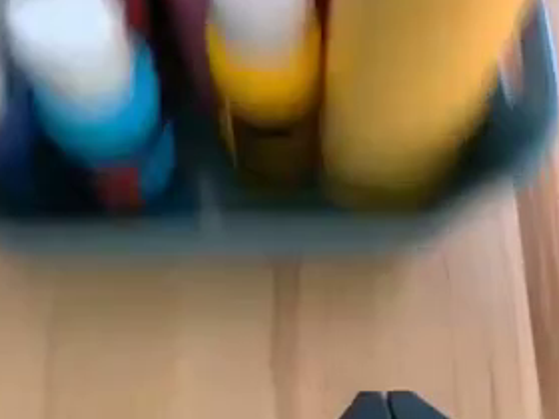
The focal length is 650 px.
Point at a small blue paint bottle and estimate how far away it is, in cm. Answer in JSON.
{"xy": [84, 60], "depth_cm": 15.5}
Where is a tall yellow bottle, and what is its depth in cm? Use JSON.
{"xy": [430, 0], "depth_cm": 14.3}
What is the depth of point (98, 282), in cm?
24.2
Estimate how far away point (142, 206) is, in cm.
22.1
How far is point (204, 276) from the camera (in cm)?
24.6
